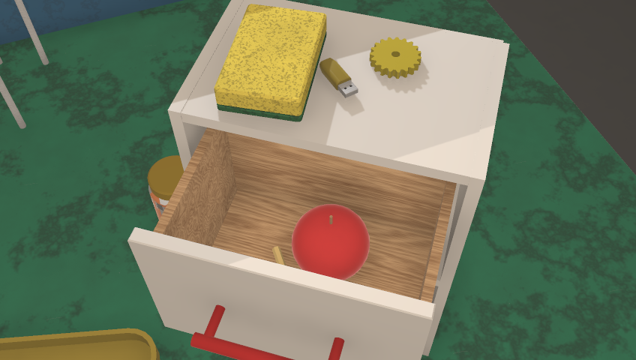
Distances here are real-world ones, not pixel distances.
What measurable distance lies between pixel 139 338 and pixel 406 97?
1.388ft

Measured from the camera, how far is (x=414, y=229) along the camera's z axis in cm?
63.9

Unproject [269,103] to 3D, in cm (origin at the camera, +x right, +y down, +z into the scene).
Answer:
(-3.7, -5.8, 51.1)

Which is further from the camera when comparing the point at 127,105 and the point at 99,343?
the point at 127,105

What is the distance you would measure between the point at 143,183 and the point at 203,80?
0.380 metres

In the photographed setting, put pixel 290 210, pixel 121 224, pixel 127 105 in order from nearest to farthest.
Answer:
pixel 290 210, pixel 121 224, pixel 127 105

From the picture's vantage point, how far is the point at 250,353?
49.3 centimetres

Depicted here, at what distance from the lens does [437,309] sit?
0.659 meters

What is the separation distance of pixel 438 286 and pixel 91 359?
0.396m

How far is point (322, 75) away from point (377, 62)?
0.153ft

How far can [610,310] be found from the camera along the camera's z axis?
30.77 inches

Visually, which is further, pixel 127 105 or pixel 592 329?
pixel 127 105

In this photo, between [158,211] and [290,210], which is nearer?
[290,210]

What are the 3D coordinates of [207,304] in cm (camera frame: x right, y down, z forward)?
(-8.6, 9.7, 52.4)

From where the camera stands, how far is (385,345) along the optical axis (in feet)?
1.602

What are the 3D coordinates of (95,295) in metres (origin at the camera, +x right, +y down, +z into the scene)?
(-0.263, 0.136, 0.796)

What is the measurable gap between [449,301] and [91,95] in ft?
1.944

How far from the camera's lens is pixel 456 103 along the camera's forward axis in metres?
0.534

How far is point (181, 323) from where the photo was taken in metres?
0.572

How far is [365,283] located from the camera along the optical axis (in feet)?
2.006

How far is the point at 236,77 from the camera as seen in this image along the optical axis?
0.518 metres

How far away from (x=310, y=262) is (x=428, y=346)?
228 mm

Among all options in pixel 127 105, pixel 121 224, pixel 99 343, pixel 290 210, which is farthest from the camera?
pixel 127 105
